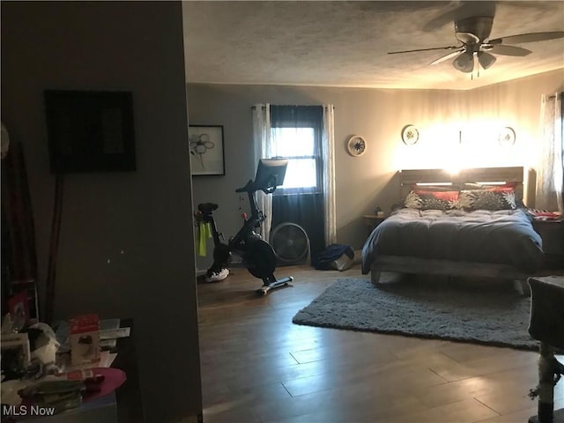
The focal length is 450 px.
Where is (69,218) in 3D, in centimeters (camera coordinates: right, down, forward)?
(-97, 3, 204)

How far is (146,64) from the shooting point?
81.5 inches

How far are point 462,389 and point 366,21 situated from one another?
8.43ft

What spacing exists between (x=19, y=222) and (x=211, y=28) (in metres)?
2.11

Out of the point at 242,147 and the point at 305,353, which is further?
the point at 242,147

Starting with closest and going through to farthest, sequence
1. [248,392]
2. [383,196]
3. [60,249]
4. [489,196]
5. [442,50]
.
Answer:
[60,249] → [248,392] → [442,50] → [489,196] → [383,196]

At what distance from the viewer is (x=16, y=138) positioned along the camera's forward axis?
6.32 ft

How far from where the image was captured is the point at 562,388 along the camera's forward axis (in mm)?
2537

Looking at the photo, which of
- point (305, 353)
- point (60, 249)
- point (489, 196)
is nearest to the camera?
point (60, 249)

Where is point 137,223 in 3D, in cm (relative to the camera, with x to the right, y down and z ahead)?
(-69, 6, 214)

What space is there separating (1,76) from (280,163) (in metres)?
3.08

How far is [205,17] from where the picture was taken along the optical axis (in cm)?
312

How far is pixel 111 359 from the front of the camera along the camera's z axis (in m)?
1.63

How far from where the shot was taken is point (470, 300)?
161 inches

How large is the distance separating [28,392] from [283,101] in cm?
499

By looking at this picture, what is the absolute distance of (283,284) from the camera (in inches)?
191

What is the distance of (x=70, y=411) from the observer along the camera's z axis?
1236 millimetres

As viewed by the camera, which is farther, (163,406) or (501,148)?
(501,148)

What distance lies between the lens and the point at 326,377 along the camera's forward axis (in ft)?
9.04

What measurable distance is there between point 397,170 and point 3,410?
5.87 meters

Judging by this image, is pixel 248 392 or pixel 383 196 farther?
pixel 383 196

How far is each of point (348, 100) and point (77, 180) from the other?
15.3 ft

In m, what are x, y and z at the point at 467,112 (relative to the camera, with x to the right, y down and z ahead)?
(2.70, -1.44, 6.48)
